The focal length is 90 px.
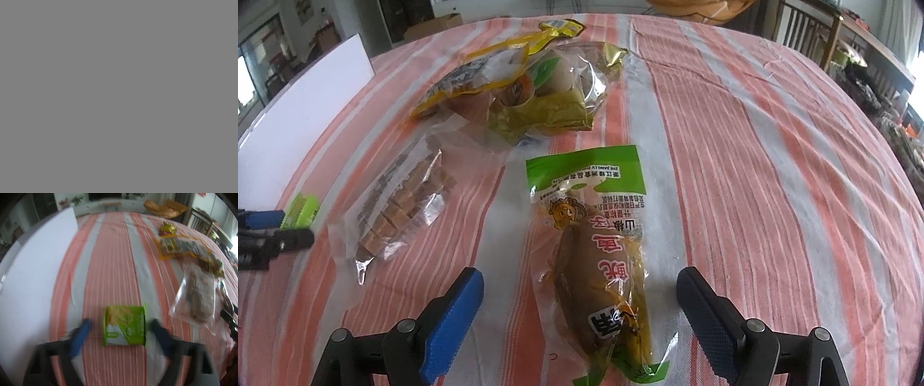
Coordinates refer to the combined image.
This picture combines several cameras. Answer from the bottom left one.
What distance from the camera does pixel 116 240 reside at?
20.6 cm

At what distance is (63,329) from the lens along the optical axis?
0.110 m

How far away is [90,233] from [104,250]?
11.3 centimetres

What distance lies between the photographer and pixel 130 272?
0.155 metres

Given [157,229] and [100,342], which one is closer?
[100,342]

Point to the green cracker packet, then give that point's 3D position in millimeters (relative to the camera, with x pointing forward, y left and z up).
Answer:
(125, 326), at (100, -7, -42)

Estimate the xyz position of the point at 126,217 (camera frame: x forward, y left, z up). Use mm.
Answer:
(302, -31, 301)

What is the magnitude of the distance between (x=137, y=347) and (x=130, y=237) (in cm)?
23.8

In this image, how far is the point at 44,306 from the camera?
110mm

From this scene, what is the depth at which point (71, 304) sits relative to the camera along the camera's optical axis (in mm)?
129

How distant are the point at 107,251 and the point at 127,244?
0.051m

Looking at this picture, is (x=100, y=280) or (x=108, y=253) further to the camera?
(x=108, y=253)

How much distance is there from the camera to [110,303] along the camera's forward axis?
0.426 ft

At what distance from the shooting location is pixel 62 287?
0.473 ft

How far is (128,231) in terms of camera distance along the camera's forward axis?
23.1 centimetres

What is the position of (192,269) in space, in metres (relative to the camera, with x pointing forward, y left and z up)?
(0.146, -0.152, 0.044)

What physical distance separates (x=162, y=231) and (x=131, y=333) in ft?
0.976

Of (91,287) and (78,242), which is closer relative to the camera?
(91,287)
